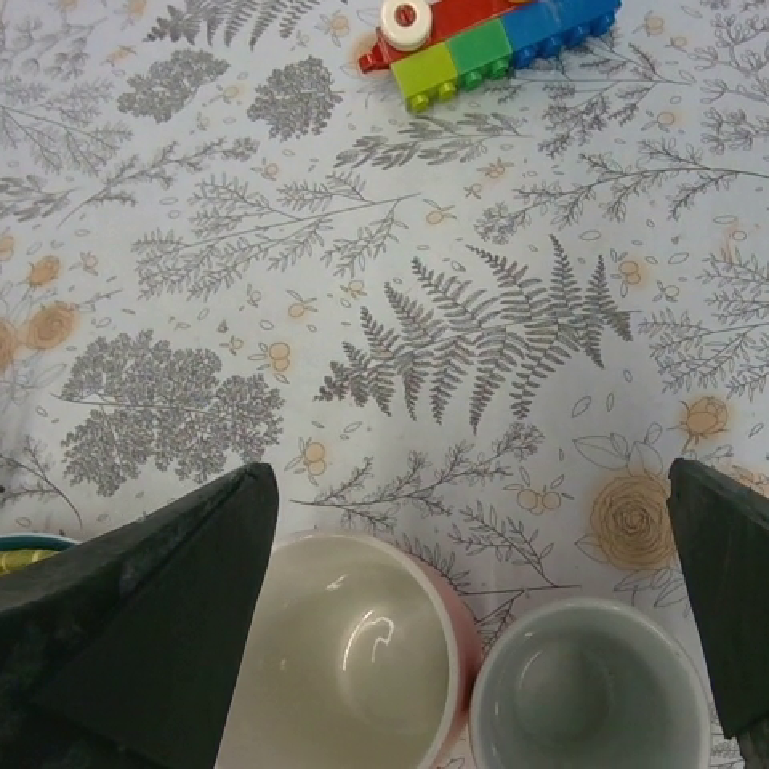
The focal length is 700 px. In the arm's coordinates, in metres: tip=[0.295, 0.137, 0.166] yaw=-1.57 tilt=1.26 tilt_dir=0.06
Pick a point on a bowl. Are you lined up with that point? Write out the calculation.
Bowl: at (361, 657)
Spot straight below the gripper: (538, 574)
Error right in the image ~ -0.077 m
Error up in the image ~ -0.034 m
Image right, in the arm's axes = (cos(yaw), sin(yaw)) = (cos(-1.57), sin(-1.57)) = (0.001, -1.000)
Image up, in the arm's axes = (-sin(yaw), cos(yaw)) = (1.000, 0.001)
Move = error right * image right + error up * image up = -0.077 * (0.001, -1.000) + (-0.034) * (1.000, 0.001) = (-0.034, 0.077) m
Goal = tip + move = (0.295, 0.137) + (-0.034, 0.077) = (0.261, 0.214) m
Length of the move = sqrt((-0.034)**2 + 0.077**2) = 0.084 m
Lined up (within 0.02 m)? 0.084 >= 0.02, so no
